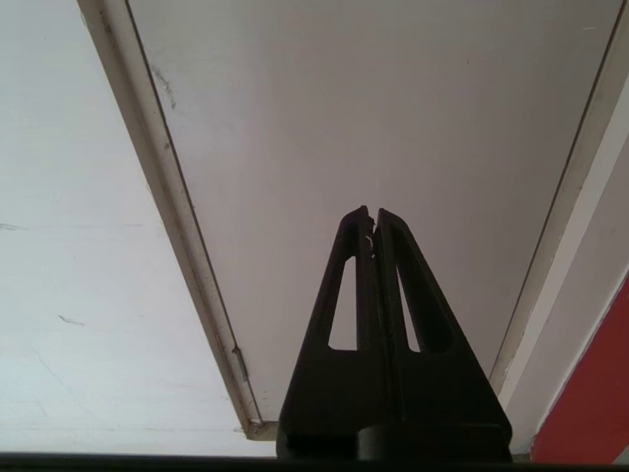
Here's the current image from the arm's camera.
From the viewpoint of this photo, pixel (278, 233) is 0.627 m away.
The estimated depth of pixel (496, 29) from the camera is 0.439 m.
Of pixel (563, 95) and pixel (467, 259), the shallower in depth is pixel (563, 95).
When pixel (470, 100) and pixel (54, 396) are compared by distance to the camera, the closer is pixel (470, 100).
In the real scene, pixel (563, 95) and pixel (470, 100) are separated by 0.106 m, point to point.
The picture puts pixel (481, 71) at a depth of 0.467 m.
